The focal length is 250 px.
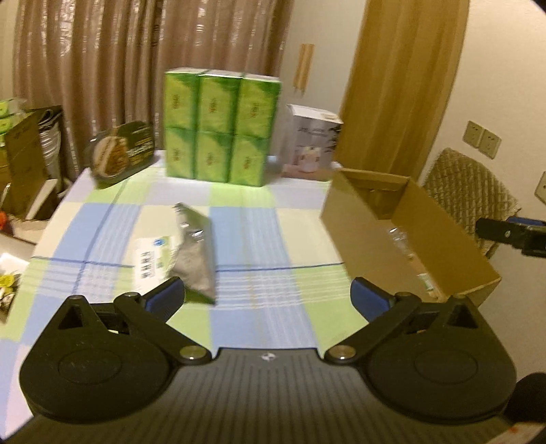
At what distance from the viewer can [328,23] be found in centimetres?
76.3

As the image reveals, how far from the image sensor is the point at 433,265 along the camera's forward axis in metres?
0.461

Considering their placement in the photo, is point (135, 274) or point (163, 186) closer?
point (135, 274)

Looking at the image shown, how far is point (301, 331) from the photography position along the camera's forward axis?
33.6 centimetres

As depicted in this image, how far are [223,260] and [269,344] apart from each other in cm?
16.7

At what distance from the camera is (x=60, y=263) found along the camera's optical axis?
32.5cm

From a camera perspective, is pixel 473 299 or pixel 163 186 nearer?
pixel 473 299

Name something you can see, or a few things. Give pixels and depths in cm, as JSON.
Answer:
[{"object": "white appliance box", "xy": [312, 143], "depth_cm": 63.9}, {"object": "brown cardboard box", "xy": [440, 253], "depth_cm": 44.2}, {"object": "dark food package", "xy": [121, 154], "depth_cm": 52.2}, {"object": "silver foil pouch", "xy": [195, 249], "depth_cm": 35.6}]

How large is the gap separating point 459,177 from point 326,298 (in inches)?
29.97

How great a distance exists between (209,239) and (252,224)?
126 mm

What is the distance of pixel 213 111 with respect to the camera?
50.4 centimetres

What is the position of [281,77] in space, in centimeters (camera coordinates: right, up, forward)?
(7.1, 79.0, 126.9)

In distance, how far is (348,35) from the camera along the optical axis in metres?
0.651

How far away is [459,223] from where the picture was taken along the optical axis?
73.8cm

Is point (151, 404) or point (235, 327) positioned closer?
point (151, 404)

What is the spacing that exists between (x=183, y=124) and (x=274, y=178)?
0.919 feet

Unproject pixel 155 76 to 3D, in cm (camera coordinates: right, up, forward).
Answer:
(-62.8, 79.0, 115.6)

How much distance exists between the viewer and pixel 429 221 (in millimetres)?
476
